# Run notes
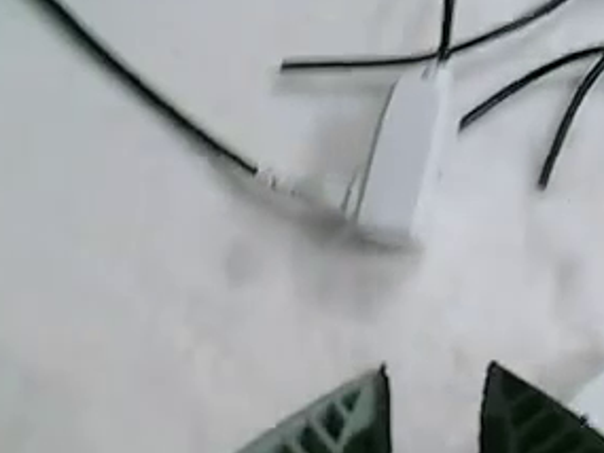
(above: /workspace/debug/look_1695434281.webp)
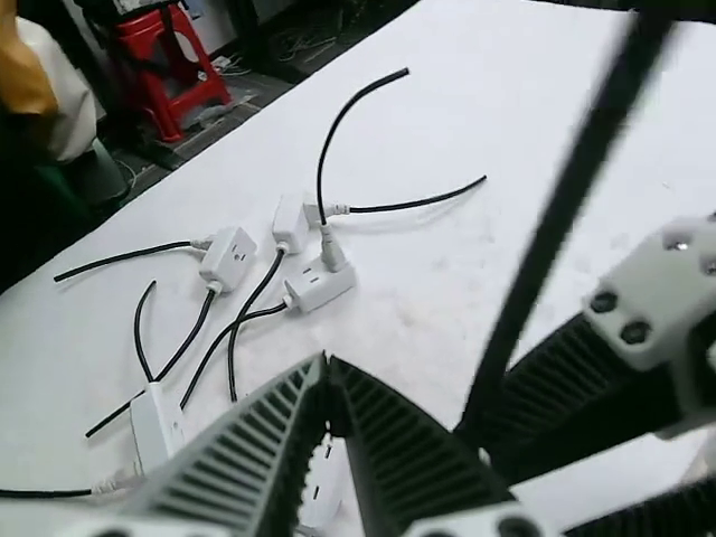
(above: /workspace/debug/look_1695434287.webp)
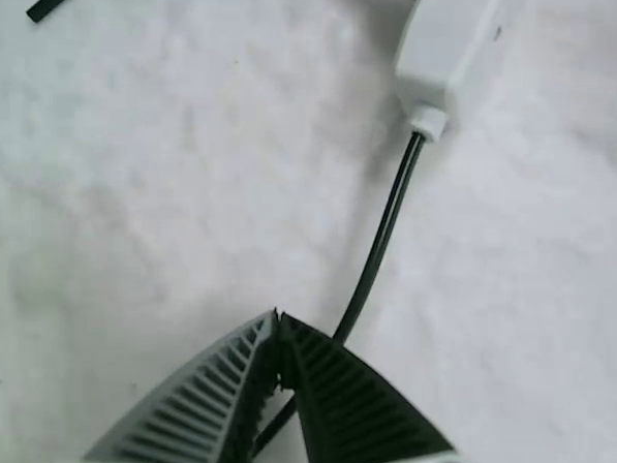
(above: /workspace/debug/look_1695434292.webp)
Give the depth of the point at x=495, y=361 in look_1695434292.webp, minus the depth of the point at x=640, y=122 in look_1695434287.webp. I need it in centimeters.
-30.6 centimeters
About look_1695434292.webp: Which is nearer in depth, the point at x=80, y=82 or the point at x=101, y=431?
The point at x=101, y=431
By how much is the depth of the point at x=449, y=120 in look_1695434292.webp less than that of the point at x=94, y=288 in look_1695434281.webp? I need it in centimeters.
18.6 centimeters
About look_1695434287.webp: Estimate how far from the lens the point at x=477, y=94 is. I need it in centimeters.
Approximately 51.1 centimeters
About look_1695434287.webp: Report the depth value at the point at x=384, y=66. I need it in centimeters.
Approximately 58.6 centimeters
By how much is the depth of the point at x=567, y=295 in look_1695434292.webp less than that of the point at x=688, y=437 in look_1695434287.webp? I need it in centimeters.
13.9 centimeters
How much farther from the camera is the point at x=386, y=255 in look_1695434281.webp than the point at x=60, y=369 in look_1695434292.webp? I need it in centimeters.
16.0 centimeters
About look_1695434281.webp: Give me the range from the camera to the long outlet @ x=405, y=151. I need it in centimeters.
Approximately 29.2 centimeters
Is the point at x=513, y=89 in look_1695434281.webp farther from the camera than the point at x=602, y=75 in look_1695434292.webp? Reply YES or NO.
YES
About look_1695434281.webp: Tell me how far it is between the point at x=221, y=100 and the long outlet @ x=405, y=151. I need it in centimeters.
Approximately 8.4 centimeters
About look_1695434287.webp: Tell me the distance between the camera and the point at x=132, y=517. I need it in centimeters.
Approximately 7.6 centimeters
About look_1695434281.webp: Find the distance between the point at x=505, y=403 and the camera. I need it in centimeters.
Approximately 12.4 centimeters
